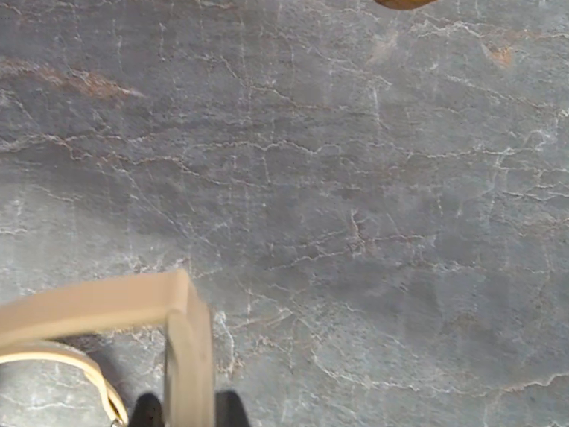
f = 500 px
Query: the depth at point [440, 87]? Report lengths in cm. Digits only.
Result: 31.1
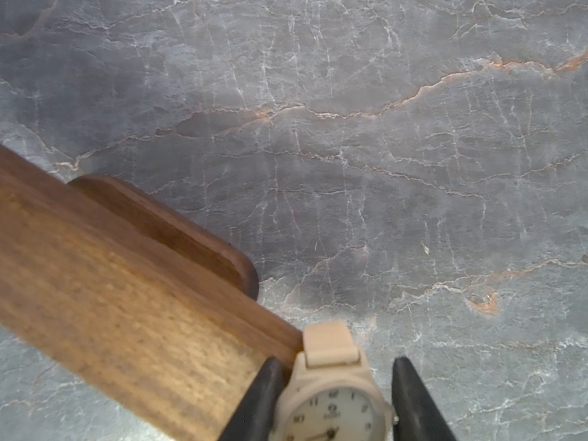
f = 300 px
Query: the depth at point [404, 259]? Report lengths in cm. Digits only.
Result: 18.2
